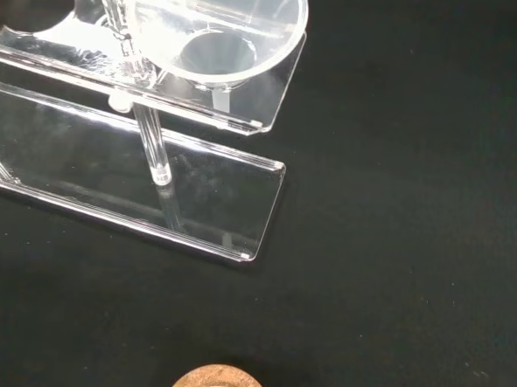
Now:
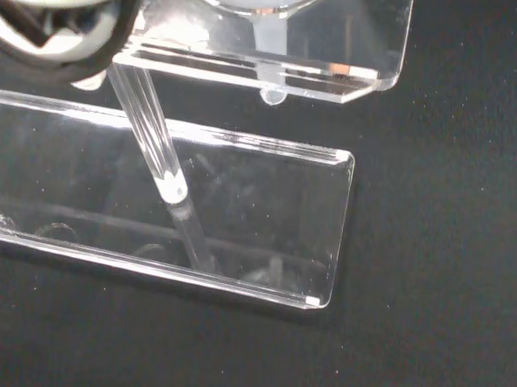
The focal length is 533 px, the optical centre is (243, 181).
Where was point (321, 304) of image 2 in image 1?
[250, 258]
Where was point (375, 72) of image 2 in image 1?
[261, 123]
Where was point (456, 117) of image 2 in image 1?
[359, 147]
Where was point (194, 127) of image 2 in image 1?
[181, 135]
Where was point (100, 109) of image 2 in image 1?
[117, 117]
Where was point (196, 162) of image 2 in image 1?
[179, 159]
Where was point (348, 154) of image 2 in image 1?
[282, 164]
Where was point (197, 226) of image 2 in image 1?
[175, 202]
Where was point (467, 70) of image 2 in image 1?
[372, 115]
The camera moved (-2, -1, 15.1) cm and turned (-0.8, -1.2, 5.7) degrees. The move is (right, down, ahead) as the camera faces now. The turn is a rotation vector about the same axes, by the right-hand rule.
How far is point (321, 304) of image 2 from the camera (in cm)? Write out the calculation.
Match in image 1: (250, 258)
Lens distortion: small
With the camera's turn undone = (250, 258) rotated by (0.8, 1.2, -5.7) degrees = (268, 249)
Shift in y = 249 - 304 = -55 px
Pixels from centre = 249 - 181 = 68 px
Depth = (focal length * move down - pixels from centre * move ahead) / shift = (533 * (-1) - 68 * 15.1) / (-55) = (-533 - 1026.8) / (-55) = -1559.8 / (-55) = 28.4 cm
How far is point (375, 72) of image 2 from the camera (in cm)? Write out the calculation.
Match in image 1: (261, 123)
Lens distortion: small
With the camera's turn undone = (261, 123) rotated by (0.8, 1.2, -5.7) degrees = (266, 113)
Shift in x = 266 - 375 = -109 px
Pixels from centre = 266 - 243 = 23 px
Depth = (focal length * move right - pixels from centre * move ahead) / shift = (533 * (-2) - 23 * 15.1) / (-109) = (-1066 - 347.3) / (-109) = -1413.3 / (-109) = 13.0 cm
